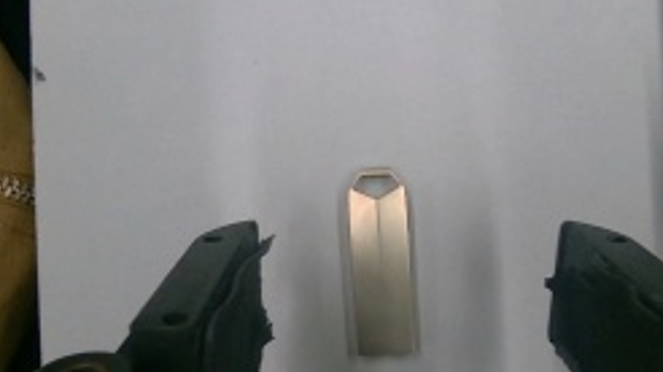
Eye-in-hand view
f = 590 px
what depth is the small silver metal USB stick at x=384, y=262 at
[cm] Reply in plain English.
Seen from the camera, the small silver metal USB stick at x=384, y=262 lies at a depth of 12.2cm.
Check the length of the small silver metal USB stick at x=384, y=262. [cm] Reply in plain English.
The physical length of the small silver metal USB stick at x=384, y=262 comes to roughly 3.8cm.
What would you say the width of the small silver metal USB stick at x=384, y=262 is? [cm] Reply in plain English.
In reality, the small silver metal USB stick at x=384, y=262 is 1.5cm wide.
